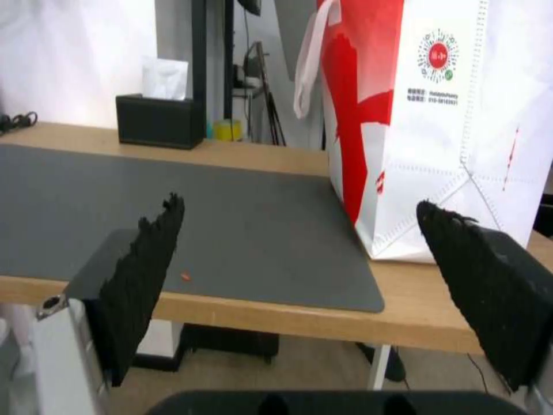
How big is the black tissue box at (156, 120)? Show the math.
Real size ≈ 23.0 cm
Edge pixels: (117, 117), (204, 125)
Size in pixels = √((204 - 117)² + (125 - 117)²) = 87 px
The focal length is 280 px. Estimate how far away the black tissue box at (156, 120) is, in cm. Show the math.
Distance = focal length × real size / size in pixels = 280 × 23.0 / 87 = 74.0 cm
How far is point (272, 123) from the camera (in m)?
2.717
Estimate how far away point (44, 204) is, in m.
0.436
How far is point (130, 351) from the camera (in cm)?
8.6
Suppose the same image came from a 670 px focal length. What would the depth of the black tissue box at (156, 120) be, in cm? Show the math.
Distance = focal length × real size / size in pixels = 670 × 23.0 / 87 = 177.1 cm
